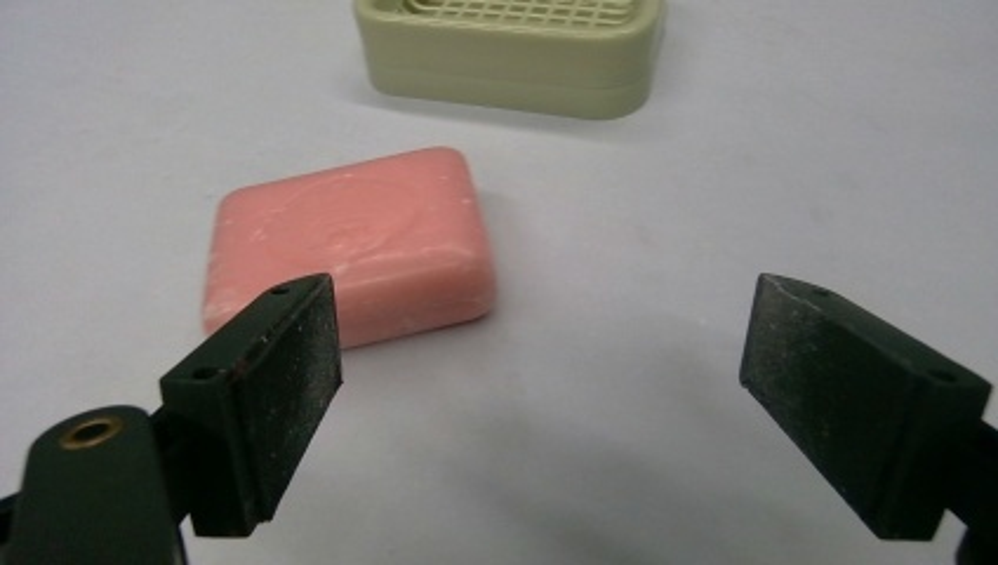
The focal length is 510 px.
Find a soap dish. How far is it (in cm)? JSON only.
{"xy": [514, 45], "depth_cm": 18.6}
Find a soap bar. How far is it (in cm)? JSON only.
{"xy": [351, 246], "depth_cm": 13.4}
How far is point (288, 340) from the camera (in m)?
0.08
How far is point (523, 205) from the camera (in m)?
0.18
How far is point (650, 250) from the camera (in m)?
0.16
